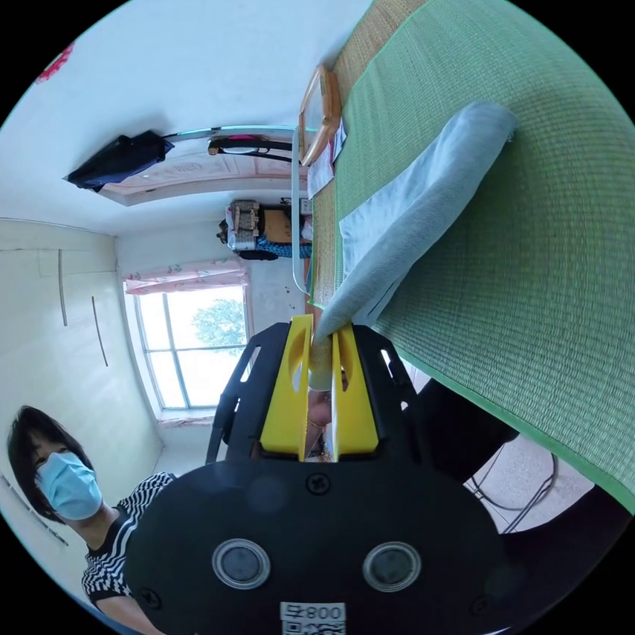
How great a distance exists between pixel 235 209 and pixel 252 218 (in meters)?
0.269

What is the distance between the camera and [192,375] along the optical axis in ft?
13.386

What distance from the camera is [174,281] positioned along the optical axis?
10.865 feet

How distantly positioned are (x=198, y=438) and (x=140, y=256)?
401.3 centimetres

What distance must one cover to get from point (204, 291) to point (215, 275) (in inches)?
17.15

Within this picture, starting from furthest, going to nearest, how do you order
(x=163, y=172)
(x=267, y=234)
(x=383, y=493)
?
(x=267, y=234) > (x=163, y=172) > (x=383, y=493)

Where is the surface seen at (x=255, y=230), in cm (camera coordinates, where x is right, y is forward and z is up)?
(-83.4, 262.0, 115.9)

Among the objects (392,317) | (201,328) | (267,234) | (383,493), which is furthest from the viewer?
(201,328)

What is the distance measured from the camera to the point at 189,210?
100.69 inches

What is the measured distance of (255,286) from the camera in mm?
3745

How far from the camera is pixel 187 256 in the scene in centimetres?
323.8

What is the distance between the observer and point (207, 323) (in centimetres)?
383.9

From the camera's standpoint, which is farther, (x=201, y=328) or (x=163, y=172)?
(x=201, y=328)

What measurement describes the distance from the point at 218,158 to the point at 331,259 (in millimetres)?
1647

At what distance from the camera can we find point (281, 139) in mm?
1180

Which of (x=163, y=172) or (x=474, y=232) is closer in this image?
(x=474, y=232)

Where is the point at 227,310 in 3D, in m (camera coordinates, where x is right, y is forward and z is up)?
(-1.745, 3.847, 0.142)

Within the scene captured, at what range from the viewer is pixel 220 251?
10.966 ft

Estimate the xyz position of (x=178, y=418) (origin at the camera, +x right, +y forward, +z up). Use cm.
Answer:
(-317.2, 384.1, -227.3)

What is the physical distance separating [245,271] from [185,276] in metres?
1.098

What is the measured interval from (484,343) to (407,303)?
184 mm

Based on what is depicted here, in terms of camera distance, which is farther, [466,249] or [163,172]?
[163,172]

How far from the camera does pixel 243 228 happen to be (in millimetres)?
2568
